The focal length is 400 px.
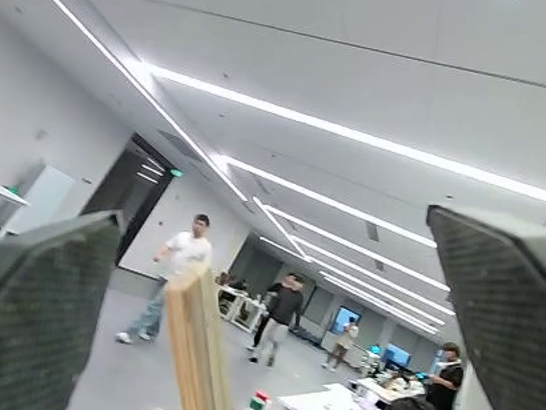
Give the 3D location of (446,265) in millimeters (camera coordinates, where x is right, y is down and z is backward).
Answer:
(39, 14, -92)

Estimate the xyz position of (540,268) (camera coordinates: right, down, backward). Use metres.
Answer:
(0.039, 0.009, -0.062)

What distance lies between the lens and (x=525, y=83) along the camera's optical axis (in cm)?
226.2

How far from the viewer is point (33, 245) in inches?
2.55

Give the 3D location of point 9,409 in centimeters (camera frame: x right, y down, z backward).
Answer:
(-4.1, 3.2, -6.1)

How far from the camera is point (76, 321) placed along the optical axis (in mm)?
74

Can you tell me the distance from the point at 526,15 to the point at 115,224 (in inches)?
93.90

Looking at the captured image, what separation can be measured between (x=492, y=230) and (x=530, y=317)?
0.052 feet

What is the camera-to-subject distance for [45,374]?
65 mm

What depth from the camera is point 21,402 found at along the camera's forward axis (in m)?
0.06

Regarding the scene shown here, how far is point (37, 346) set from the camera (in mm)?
63

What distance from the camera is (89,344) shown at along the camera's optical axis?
80mm

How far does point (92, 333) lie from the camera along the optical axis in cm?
8.1

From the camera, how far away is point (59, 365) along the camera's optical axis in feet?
0.23

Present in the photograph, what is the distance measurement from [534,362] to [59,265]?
0.252 feet

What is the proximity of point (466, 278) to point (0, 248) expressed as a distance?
0.09 metres
